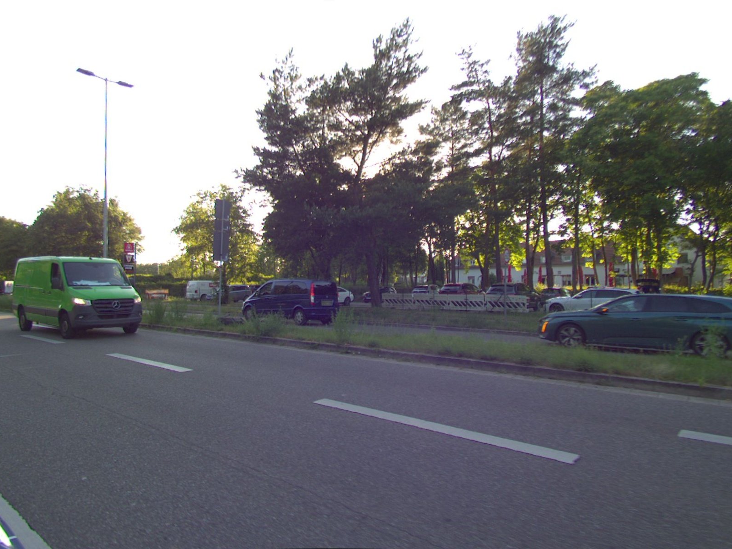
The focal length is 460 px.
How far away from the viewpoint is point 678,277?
57547 millimetres

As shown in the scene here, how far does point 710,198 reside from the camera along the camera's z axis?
2956 cm

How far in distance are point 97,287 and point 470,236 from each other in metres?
37.5

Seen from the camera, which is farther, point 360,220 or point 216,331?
point 360,220

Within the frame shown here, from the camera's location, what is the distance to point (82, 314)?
40.9 ft

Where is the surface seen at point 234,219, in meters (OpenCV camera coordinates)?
(-9.67, -3.95, 32.95)

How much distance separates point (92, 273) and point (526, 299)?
19.4 metres

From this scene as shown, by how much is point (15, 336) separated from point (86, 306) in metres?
2.91

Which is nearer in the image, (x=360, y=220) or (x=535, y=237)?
(x=360, y=220)

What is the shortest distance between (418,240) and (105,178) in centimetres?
1414

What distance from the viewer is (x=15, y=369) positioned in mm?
7677

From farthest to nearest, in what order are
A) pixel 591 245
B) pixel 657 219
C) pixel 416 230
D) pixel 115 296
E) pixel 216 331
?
pixel 591 245 > pixel 657 219 > pixel 416 230 > pixel 115 296 > pixel 216 331

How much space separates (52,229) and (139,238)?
1065 cm

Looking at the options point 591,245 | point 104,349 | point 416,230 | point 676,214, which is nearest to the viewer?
point 104,349

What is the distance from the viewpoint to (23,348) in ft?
34.6

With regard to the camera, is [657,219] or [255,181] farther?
[657,219]

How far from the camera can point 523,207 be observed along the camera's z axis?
41520 millimetres

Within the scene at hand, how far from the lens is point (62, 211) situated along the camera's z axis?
164ft

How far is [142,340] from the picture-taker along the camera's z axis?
12010 millimetres

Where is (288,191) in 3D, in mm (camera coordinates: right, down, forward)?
(-3579, -3723, 20799)

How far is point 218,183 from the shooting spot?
35.0 m

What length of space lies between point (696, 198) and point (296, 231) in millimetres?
24750

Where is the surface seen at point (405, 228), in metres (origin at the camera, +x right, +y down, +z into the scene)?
(1.87, -2.16, 22.21)
